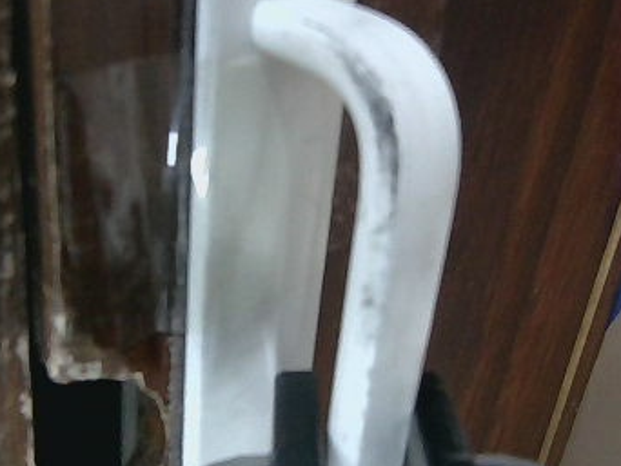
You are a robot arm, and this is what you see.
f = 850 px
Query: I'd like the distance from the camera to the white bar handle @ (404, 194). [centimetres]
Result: 11.3
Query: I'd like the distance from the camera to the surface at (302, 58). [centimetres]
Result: 11.7
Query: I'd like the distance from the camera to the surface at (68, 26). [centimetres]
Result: 10.8
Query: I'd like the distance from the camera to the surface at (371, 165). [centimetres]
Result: 11.3
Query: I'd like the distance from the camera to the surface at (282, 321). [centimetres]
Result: 15.2
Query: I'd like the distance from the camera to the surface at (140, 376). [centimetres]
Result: 14.3
